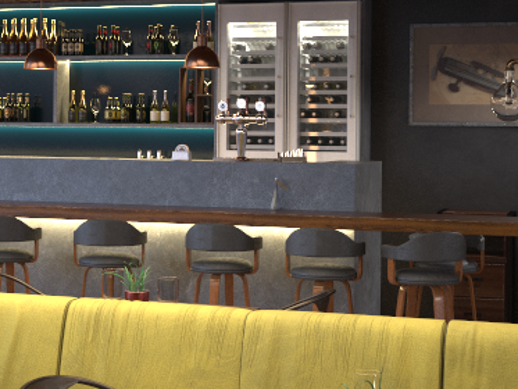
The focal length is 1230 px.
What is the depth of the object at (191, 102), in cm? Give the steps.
Opposite edges: (190, 78), (190, 122)
Real size: about 37.6 cm
Size in the image = 122 - 78 = 44 px
Depth = focal length * real size / size in the image = 1230 * 37.6 / 44 = 1051.1 cm
